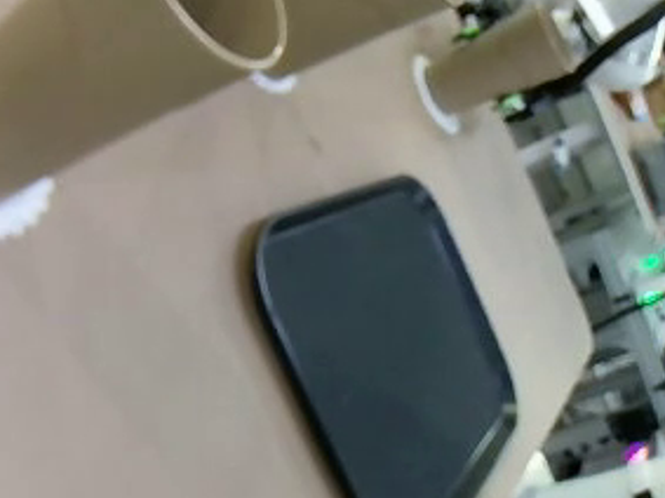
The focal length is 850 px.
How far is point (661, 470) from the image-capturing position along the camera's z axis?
3.295ft

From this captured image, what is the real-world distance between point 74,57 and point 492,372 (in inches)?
23.10

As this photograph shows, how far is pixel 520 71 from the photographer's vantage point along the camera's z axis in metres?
0.94

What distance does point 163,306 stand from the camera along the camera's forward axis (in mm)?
469

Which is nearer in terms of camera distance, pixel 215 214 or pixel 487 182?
pixel 215 214

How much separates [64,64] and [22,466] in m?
0.17

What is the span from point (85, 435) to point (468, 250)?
1.873 feet

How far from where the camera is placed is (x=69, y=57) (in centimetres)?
31.1

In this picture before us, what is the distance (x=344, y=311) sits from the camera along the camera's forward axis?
24.62 inches

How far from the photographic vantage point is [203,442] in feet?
1.49

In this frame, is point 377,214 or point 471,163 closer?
point 377,214

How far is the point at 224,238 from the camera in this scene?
0.54 m

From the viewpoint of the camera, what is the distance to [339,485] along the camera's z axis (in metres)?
0.54

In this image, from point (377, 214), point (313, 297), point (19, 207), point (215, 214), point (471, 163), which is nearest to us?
point (19, 207)

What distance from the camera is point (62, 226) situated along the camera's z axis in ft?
1.40

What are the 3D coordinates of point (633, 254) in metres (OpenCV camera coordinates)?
(0.975, 0.013, 2.675)

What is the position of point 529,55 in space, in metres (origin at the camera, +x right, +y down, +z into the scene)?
(0.215, -0.218, 0.922)

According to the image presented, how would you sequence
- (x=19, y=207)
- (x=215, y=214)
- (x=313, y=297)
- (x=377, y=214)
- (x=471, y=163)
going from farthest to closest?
(x=471, y=163) > (x=377, y=214) > (x=313, y=297) > (x=215, y=214) > (x=19, y=207)

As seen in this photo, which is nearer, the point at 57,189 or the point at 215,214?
the point at 57,189

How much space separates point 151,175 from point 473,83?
0.55 metres

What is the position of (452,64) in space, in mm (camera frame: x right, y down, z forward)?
(134, -213, 967)

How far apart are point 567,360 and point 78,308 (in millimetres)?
753

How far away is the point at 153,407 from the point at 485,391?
16.73 inches
